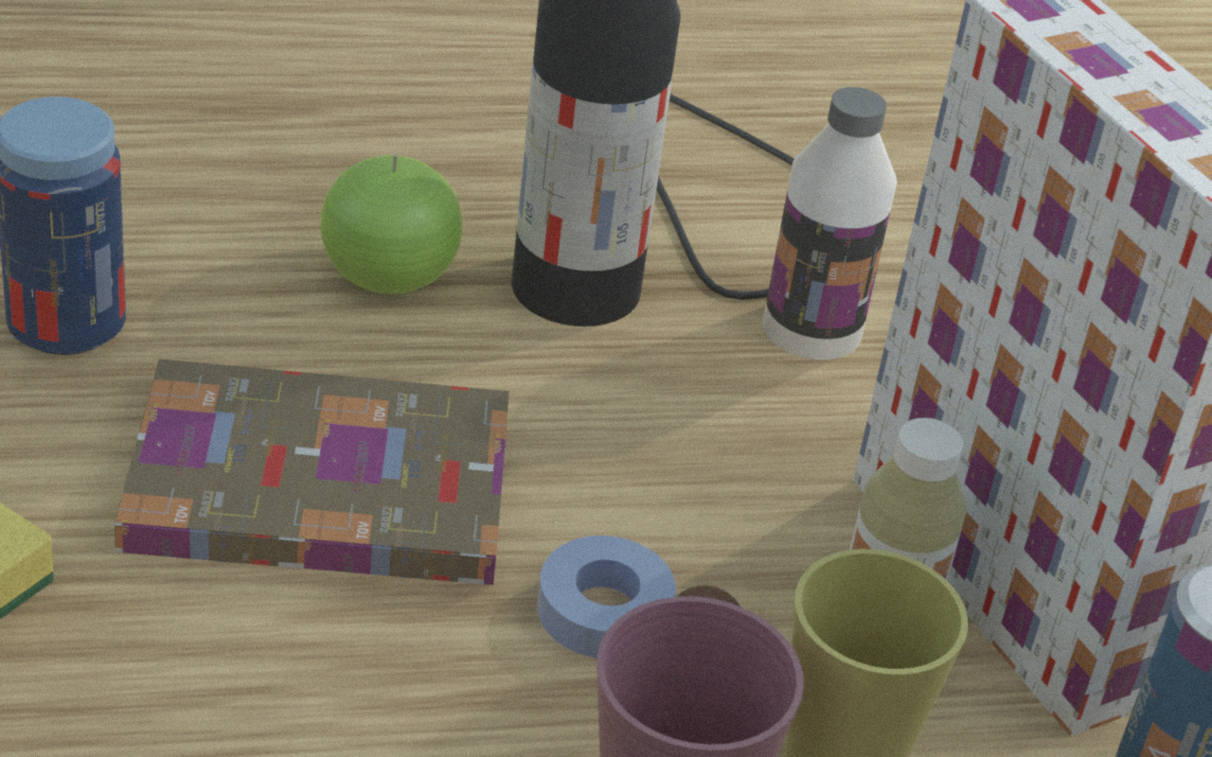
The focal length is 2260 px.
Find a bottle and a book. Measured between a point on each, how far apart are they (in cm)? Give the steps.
Bottle: pixel (832, 232), depth ≈ 123.3 cm
Book: pixel (316, 473), depth ≈ 114.2 cm
Offset across the image ≈ 29.8 cm
Depth offset = 123.3 − 114.2 = 9.1 cm
Distance = √(offset across the image² + depth offset²) = √(29.8² + 9.1²) = 31.2 cm
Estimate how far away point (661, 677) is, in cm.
100.1
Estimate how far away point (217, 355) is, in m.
1.236
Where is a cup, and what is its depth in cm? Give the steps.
Position in the image: (875, 630)
Opposite edges: (794, 650), (955, 660)
Size in pixels = √((955 − 794)² + (660 − 650)²) = 161 px
Real size ≈ 7.0 cm
Distance = focal length × real size ÷ size in pixels = 2260 × 7.0 ÷ 161 = 98.3 cm
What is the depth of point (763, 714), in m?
0.986
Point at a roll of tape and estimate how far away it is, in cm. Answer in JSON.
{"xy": [595, 571], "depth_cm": 112.0}
